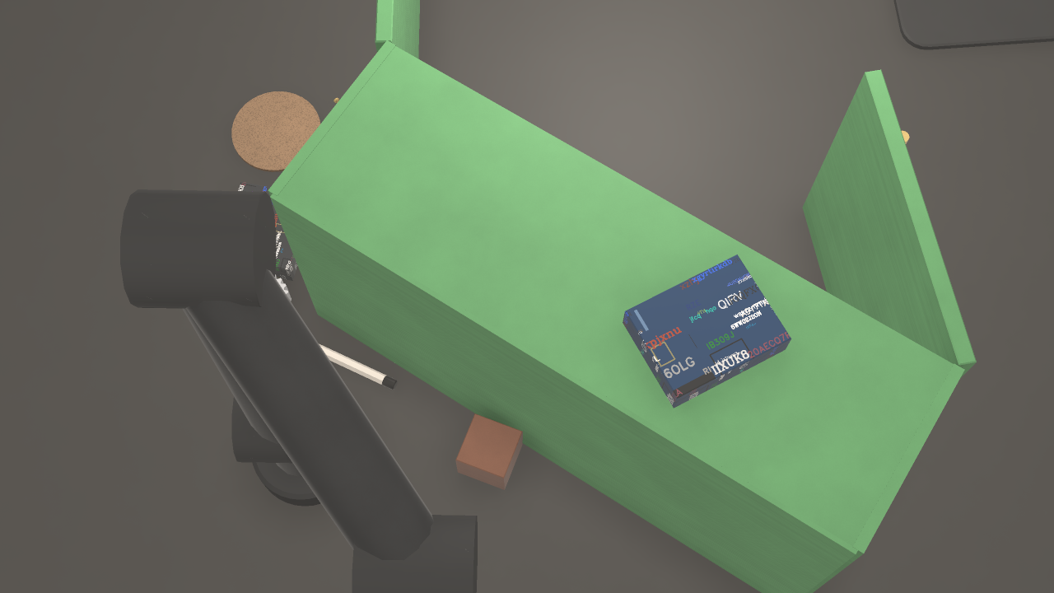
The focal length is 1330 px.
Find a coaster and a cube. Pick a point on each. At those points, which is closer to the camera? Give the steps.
Coaster: at (273, 129), depth: about 136.5 cm
Cube: at (489, 451), depth: about 119.9 cm
Comparison: 119.9 < 136.5
Closer to the camera: cube
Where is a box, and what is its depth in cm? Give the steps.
Pixel: (706, 330)
Edges: (645, 361), (765, 298)
Size in the image = sqrt((765 - 645)^2 + (361 - 298)^2) = 136 px
True size: about 10.2 cm
Distance = focal length * true size / size in the image = 1330 * 10.2 / 136 = 99.7 cm
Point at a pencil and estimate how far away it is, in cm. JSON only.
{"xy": [360, 368], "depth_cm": 126.6}
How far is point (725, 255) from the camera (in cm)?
103.3
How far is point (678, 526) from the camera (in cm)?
117.5
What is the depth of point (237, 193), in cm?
81.8
